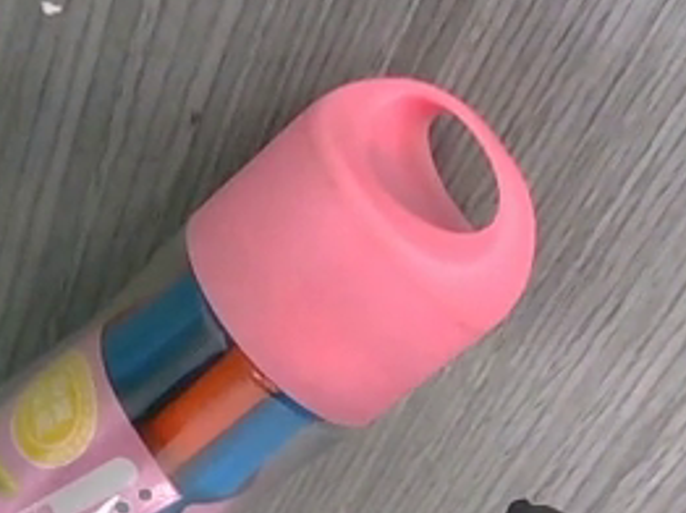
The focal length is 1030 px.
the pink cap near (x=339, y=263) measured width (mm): 45
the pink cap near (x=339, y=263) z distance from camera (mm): 136
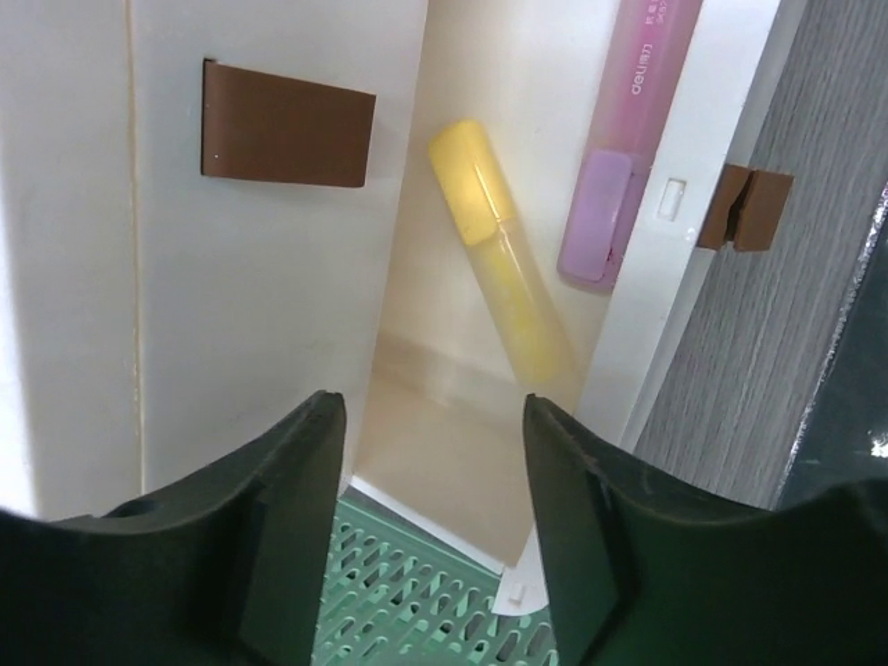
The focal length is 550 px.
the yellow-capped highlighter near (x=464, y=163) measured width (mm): 22
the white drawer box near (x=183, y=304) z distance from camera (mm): 108
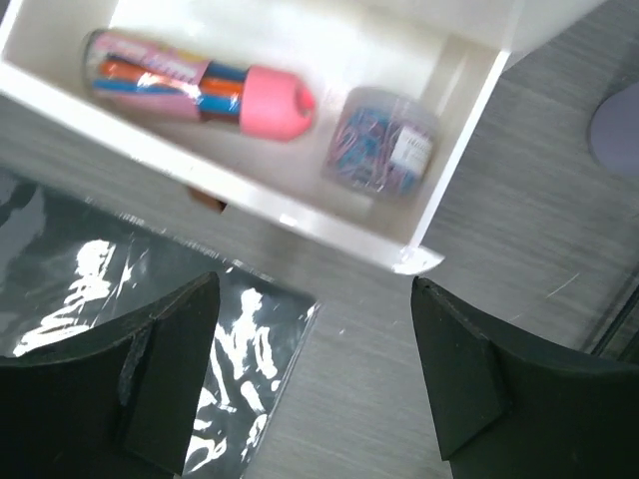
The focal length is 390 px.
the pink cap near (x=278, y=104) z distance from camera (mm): 223
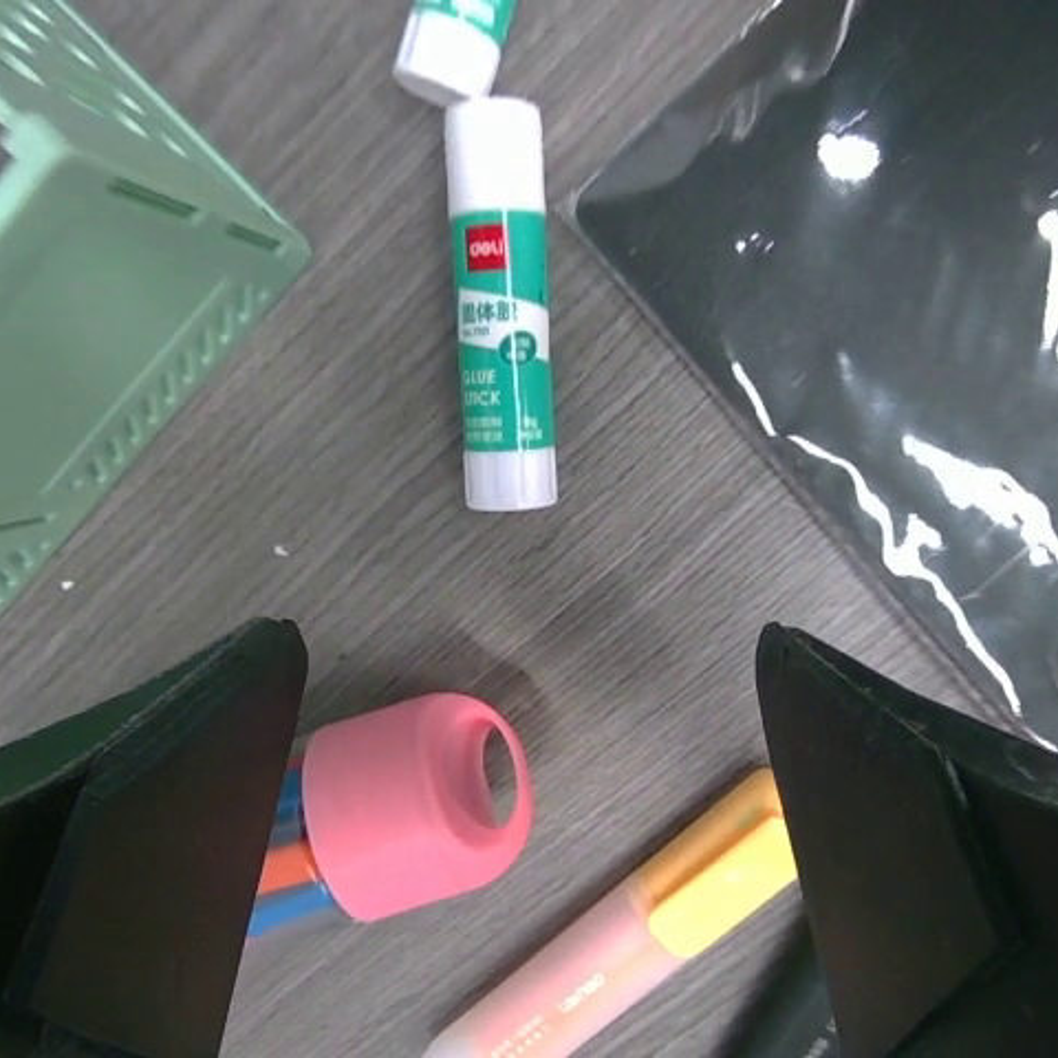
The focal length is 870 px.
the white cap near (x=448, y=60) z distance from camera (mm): 165
